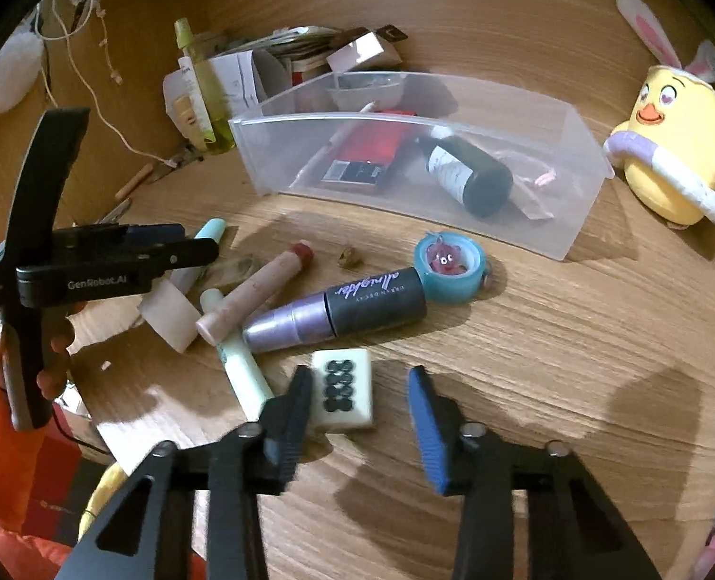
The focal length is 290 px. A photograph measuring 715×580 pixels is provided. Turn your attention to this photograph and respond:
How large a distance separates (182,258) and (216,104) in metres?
0.284

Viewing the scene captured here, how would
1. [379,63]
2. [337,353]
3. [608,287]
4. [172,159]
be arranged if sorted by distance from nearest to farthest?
[337,353]
[608,287]
[379,63]
[172,159]

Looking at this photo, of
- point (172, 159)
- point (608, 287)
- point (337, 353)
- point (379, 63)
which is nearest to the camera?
point (337, 353)

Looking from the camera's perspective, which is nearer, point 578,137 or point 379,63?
point 578,137

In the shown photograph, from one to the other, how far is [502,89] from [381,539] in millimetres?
337

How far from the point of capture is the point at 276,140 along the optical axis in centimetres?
18.8

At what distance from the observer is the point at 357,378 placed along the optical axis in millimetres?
110

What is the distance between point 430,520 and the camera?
0.283 ft

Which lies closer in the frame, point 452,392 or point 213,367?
point 452,392

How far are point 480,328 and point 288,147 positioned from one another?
0.572 feet

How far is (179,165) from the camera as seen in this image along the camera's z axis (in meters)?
0.353

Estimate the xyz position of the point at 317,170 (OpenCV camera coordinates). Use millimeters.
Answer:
(-29, -88, 200)

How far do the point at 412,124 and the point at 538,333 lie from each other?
13.0 centimetres

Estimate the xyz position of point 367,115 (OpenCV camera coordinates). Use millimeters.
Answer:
(6, -100, 146)

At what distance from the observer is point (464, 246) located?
15.4 centimetres

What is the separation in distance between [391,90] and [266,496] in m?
0.349

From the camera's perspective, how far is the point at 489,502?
47mm

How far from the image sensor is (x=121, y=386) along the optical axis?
0.457ft

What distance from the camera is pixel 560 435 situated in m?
0.097

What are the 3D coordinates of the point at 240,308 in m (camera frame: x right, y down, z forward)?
(-0.058, 0.009, 0.138)

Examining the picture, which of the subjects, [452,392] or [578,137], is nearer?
[452,392]

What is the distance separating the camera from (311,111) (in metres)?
0.257

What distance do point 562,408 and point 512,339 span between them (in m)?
0.045
